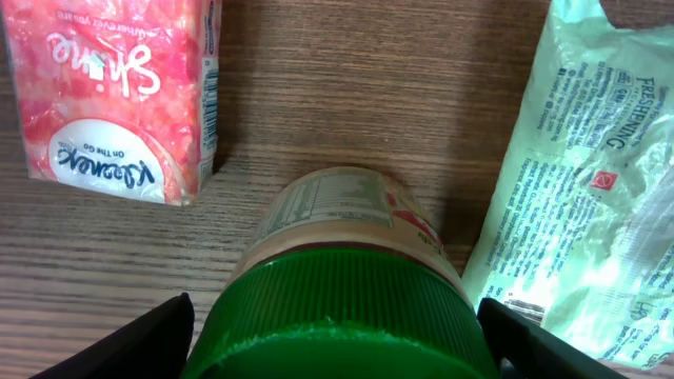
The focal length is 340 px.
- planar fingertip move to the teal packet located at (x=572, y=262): 3in right, 0in up
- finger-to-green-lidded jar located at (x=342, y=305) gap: 2in
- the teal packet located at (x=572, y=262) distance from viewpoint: 4in
